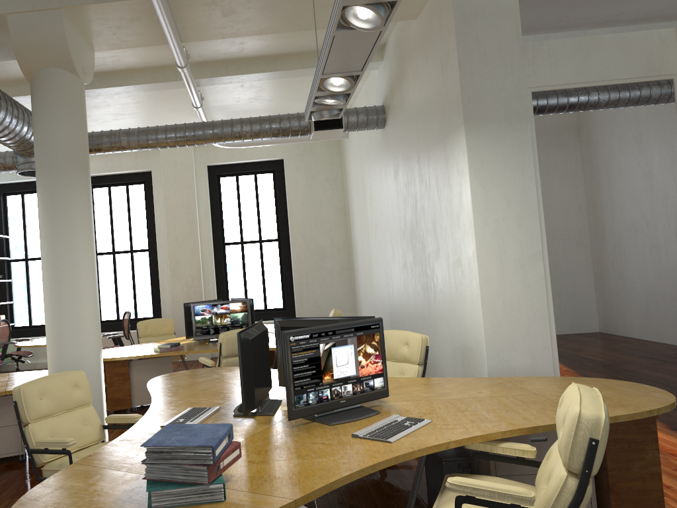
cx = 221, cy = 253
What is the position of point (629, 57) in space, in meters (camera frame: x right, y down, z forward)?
(3.41, -1.64, 4.90)

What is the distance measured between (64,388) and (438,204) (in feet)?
13.0

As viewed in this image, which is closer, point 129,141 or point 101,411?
point 101,411

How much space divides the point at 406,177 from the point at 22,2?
4.56m

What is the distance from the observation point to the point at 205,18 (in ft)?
18.7

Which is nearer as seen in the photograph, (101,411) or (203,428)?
(203,428)

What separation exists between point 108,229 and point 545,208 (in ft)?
40.2

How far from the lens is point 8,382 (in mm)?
5807

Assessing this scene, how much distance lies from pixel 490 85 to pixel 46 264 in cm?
425

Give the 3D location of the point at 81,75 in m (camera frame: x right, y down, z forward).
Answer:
(-1.36, -1.74, 5.71)

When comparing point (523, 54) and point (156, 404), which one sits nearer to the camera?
point (156, 404)

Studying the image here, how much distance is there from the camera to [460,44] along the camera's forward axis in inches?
197

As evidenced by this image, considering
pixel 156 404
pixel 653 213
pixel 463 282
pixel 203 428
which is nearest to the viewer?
pixel 203 428

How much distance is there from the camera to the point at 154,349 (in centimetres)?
754

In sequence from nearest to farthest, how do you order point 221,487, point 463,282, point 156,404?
point 221,487, point 156,404, point 463,282

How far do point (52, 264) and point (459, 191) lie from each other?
3.76 meters

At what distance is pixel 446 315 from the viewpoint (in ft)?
19.2

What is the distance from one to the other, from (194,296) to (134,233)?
753 cm

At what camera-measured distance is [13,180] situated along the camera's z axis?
12.4m

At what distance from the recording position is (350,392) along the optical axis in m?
3.56

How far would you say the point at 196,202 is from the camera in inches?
466

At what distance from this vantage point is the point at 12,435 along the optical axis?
561 centimetres

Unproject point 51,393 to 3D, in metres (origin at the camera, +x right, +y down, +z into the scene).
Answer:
(-1.19, 0.98, 4.09)
